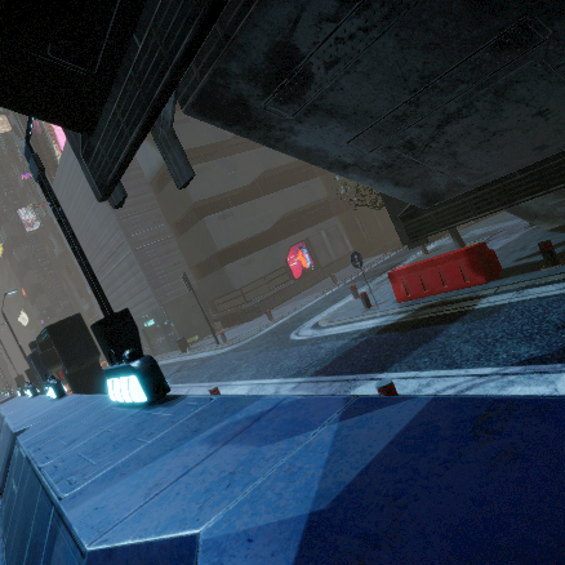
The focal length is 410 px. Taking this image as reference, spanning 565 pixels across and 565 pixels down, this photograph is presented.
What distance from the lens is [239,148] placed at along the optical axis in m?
27.9

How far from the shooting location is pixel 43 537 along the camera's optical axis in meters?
2.22

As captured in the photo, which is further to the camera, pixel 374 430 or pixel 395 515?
pixel 374 430

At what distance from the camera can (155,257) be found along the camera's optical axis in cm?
2528

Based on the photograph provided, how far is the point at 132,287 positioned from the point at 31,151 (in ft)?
70.7

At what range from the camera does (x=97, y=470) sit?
2384 mm

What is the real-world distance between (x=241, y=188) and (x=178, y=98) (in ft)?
66.1

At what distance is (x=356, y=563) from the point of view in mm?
943

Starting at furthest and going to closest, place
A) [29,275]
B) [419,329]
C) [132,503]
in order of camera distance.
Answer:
[29,275], [419,329], [132,503]

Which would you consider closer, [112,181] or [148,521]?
[148,521]

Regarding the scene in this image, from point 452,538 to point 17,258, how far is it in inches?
2105

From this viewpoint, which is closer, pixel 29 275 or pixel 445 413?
pixel 445 413

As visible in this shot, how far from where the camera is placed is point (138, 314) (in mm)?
27841

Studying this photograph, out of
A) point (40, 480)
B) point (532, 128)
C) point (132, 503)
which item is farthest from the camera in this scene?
point (532, 128)

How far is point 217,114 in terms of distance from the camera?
6.49 m

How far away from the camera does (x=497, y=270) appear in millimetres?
10361

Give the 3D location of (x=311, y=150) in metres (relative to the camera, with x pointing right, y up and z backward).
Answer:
(0.46, 2.29, -7.49)

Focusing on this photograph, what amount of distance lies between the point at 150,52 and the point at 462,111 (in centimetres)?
479

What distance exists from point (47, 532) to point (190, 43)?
3.77 meters

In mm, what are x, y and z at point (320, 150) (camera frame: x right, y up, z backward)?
(612, 2285, -7502)

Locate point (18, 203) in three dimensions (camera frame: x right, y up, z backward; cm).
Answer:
(-2750, 824, -4041)

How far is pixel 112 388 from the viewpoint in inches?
163

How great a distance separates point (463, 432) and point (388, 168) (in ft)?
24.4
